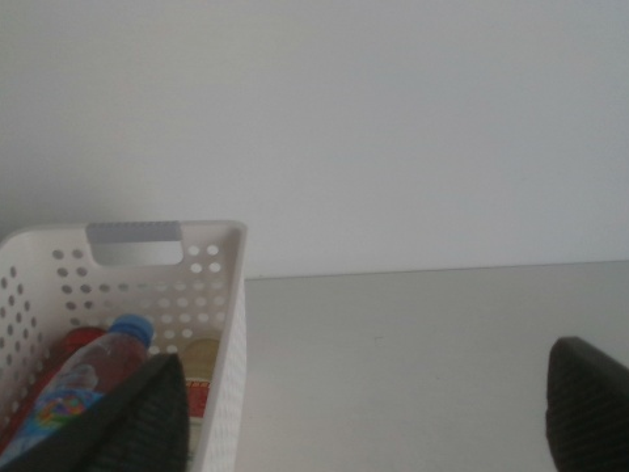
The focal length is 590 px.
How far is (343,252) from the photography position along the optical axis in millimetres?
673

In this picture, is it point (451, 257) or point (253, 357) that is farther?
point (451, 257)

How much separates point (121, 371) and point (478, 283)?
401 millimetres

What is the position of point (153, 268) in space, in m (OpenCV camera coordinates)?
(-0.134, 0.027, 0.511)

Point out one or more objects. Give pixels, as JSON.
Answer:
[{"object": "dustbin", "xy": [218, 342]}]

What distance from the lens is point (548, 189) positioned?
63.9 centimetres

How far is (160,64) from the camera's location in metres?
0.561

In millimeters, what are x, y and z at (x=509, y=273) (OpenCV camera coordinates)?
(226, 43, 676)

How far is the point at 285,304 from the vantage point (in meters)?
0.643

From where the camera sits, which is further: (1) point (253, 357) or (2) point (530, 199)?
(2) point (530, 199)

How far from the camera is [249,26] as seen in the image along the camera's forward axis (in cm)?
54.6

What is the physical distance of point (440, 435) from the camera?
0.467m

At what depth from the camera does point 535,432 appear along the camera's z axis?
1.521 feet

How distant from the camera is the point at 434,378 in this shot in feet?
1.730

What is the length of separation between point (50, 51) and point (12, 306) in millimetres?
233

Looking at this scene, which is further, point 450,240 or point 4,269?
point 450,240

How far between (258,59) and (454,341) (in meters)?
0.328

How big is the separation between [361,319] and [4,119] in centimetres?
39.3
